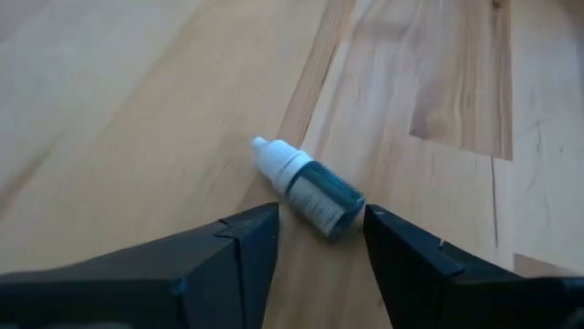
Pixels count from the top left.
In the camera picture, the vertical way to aim at the dark food coloring bottle at (310, 190) is up.
The range from the camera to the dark food coloring bottle at (310, 190) is 10 centimeters.
